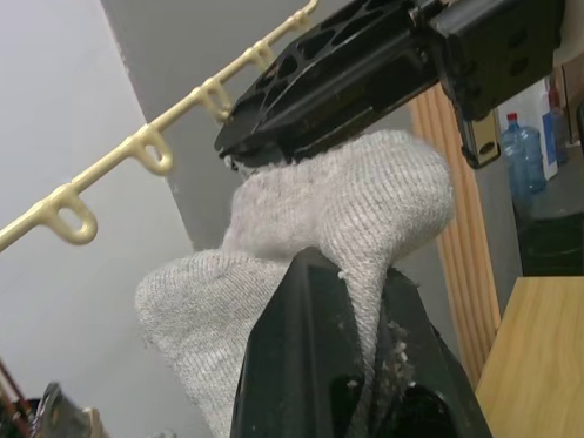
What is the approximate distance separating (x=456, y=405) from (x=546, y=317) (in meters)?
0.48

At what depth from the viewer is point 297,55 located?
132mm

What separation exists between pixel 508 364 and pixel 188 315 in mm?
407

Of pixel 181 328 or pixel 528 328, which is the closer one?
pixel 181 328

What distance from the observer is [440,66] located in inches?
4.62

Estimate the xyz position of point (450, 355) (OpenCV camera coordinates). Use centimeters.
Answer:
(2.4, 2.1, 6.8)

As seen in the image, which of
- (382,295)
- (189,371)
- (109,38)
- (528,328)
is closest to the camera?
(382,295)

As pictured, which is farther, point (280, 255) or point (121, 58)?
point (121, 58)

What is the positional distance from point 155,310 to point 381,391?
6.2 cm

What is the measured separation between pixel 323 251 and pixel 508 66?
7.4cm

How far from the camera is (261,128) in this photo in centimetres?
12.4

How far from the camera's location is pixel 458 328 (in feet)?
1.57

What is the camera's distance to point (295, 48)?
13.7 centimetres

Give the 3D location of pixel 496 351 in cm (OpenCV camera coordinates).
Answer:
(20.4, 13.3, 44.8)

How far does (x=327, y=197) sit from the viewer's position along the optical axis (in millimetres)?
92

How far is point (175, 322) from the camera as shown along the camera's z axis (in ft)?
0.34

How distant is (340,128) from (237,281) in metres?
0.05

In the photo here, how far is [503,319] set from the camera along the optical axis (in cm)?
49.4

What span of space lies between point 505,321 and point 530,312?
1.06 inches

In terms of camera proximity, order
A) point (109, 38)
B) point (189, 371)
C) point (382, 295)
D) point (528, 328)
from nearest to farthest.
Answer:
point (382, 295) < point (189, 371) < point (528, 328) < point (109, 38)

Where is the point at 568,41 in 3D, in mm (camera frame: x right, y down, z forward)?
(73, -47, 121)

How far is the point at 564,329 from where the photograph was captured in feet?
1.43
